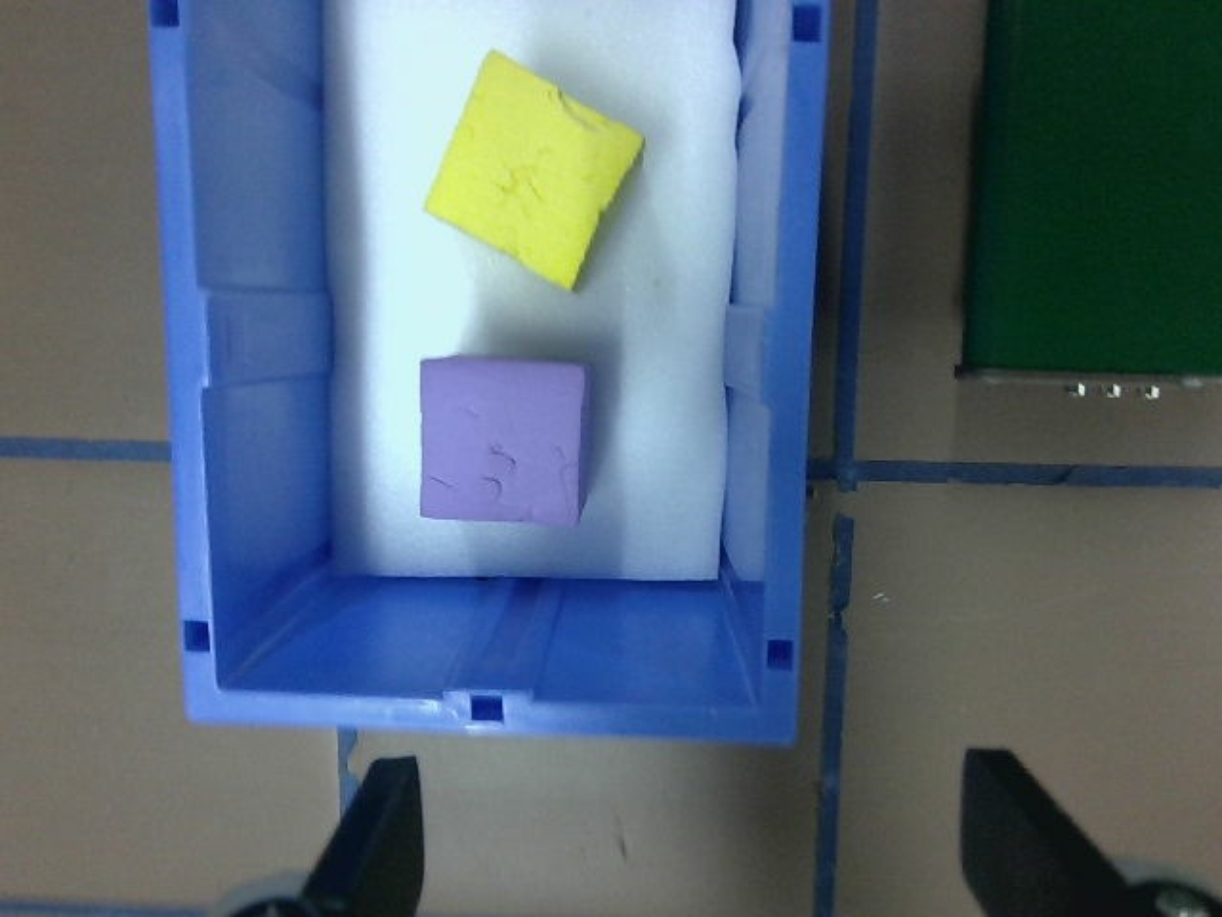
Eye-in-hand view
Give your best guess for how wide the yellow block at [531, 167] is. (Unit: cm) 5.9 cm
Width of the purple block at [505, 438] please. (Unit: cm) 6.0 cm
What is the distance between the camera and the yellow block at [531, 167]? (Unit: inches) 12.3 in
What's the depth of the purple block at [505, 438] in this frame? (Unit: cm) 32.3 cm
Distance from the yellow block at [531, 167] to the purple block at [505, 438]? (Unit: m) 0.097 m
